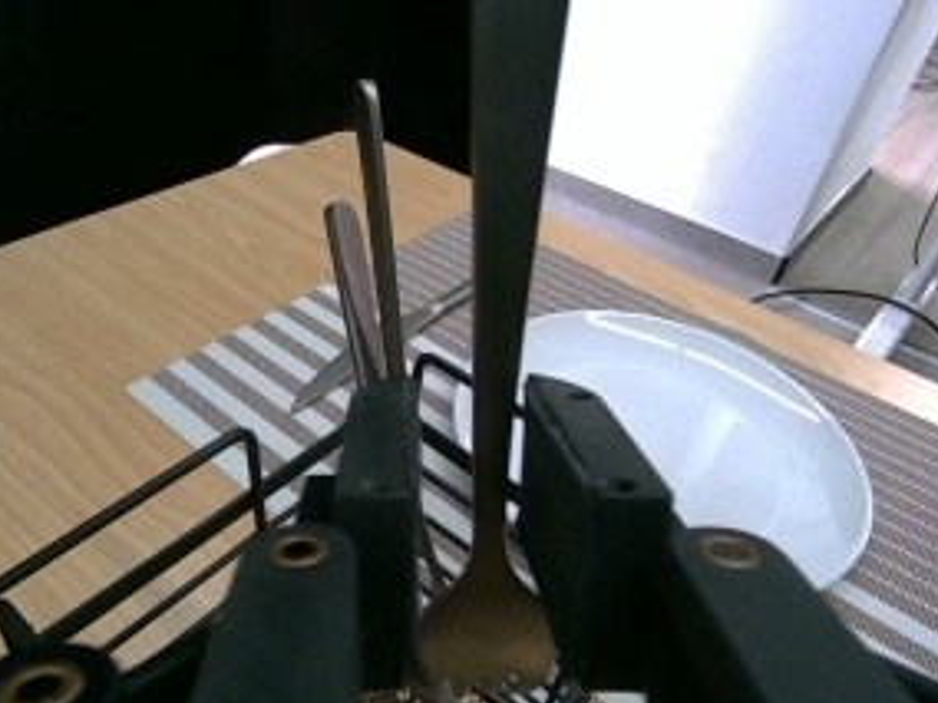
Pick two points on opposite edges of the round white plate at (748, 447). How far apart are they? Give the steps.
Real size ≈ 19.0 cm
Edge pixels: (583, 311), (856, 556)
Apparent size = √((856 − 583)² + (556 − 311)²) = 367 px
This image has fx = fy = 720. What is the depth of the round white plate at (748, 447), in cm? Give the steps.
Distance = focal length × real size / apparent size = 720 × 19.0 / 367 = 37.3 cm
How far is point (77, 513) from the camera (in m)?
0.314
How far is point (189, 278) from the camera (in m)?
0.455
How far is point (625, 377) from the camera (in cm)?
40.3
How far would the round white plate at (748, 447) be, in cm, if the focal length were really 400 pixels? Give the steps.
Distance = focal length × real size / apparent size = 400 × 19.0 / 367 = 20.7 cm
